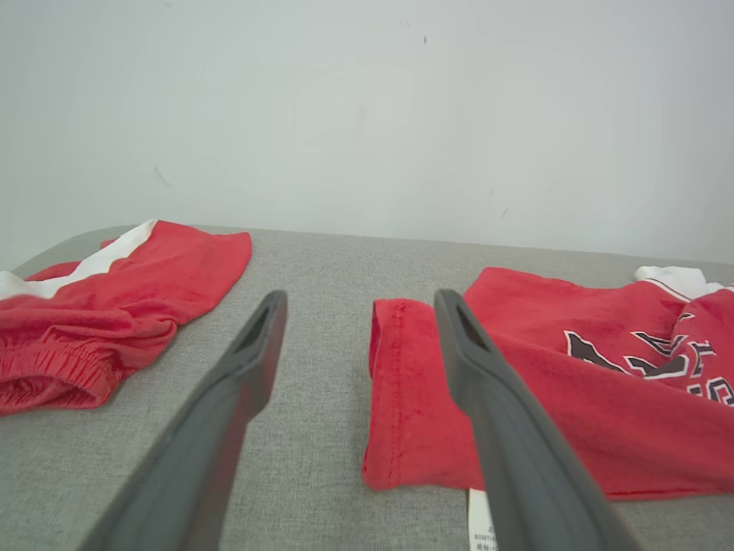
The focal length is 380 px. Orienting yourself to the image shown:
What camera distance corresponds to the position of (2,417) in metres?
0.194

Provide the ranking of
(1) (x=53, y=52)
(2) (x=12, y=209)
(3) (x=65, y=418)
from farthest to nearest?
1. (2) (x=12, y=209)
2. (1) (x=53, y=52)
3. (3) (x=65, y=418)

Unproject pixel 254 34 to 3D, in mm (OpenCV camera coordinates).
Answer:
(-153, -328, 489)

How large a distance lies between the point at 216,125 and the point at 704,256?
88.8 centimetres

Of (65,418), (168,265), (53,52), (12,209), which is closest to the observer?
(65,418)

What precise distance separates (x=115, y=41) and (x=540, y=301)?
0.616m

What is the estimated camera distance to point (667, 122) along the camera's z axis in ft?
1.922

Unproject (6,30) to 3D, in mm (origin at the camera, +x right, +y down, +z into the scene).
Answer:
(-490, -333, 455)

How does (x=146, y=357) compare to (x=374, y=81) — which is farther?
(x=374, y=81)

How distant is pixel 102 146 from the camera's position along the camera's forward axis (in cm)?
53.4

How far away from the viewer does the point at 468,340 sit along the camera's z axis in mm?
85

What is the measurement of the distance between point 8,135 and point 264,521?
2.224 ft

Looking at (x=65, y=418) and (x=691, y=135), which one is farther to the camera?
(x=691, y=135)

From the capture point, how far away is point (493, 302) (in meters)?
0.310

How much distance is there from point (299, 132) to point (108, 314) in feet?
1.380

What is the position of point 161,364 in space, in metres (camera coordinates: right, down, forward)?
(-0.131, 0.057, 0.234)

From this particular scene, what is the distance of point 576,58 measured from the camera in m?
0.536

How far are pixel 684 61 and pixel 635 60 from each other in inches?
3.23

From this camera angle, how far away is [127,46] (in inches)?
18.91

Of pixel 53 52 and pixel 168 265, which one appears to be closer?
pixel 168 265

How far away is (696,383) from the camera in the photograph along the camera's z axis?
0.801ft

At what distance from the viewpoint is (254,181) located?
0.575m

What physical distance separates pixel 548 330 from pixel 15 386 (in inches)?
13.18
